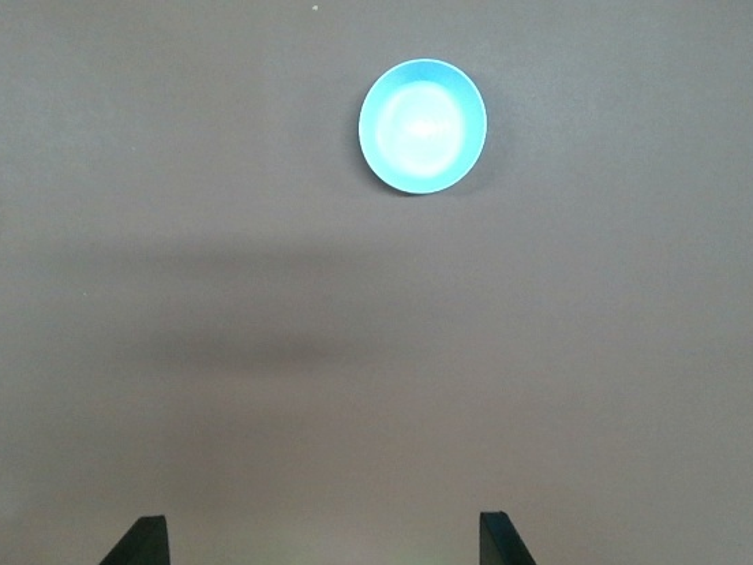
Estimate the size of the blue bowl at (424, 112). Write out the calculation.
Actual span ≈ 12.5 cm
Edges: (422, 59), (422, 193)
Span in the image = 193 − 59 = 134 px
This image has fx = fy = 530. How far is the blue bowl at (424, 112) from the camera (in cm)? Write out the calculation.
Depth = focal length × actual span ÷ span in the image = 530 × 12.5 ÷ 134 = 49.4 cm
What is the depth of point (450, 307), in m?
0.590
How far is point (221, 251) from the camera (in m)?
0.587
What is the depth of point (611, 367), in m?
0.599
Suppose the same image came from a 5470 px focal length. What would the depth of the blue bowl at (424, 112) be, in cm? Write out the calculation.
Depth = focal length × actual span ÷ span in the image = 5470 × 12.5 ÷ 134 = 510.3 cm
